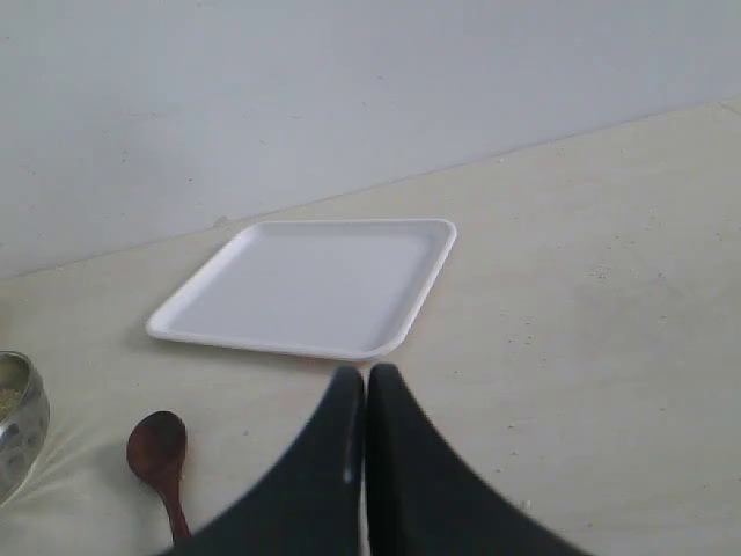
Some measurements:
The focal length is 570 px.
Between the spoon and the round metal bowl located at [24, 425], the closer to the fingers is the spoon.
